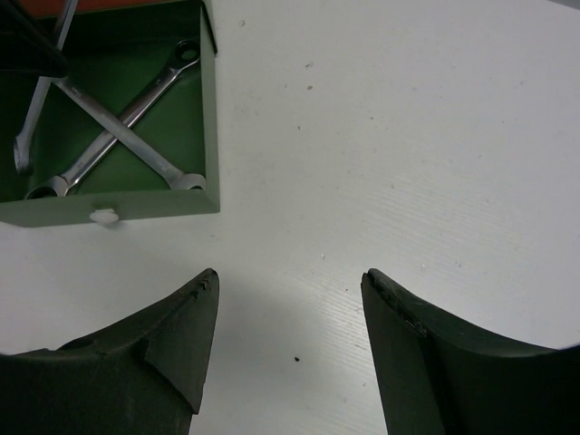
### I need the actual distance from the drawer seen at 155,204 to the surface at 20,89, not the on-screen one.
As the crow flies, the drawer seen at 155,204 to the surface at 20,89 is 18.9 centimeters.

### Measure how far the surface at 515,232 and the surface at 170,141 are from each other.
The actual distance between the surface at 515,232 and the surface at 170,141 is close to 33.3 centimeters.

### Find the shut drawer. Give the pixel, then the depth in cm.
The camera can't see the shut drawer from here.

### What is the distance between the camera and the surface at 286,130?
The z-distance from the camera to the surface at 286,130 is 35.0 centimeters.

